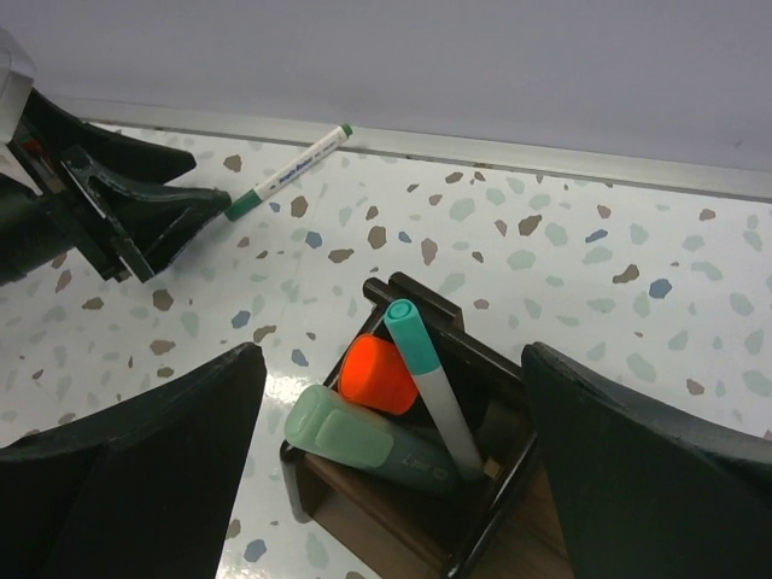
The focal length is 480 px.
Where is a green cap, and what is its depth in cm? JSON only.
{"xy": [247, 202], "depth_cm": 38.0}
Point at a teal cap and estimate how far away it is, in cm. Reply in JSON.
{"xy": [403, 320], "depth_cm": 16.6}
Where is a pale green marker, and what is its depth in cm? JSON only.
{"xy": [333, 428], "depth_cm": 16.7}
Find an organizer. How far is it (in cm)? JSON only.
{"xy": [408, 533], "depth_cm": 17.5}
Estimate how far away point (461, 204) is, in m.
0.356
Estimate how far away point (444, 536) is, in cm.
18.5
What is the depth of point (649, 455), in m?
0.076
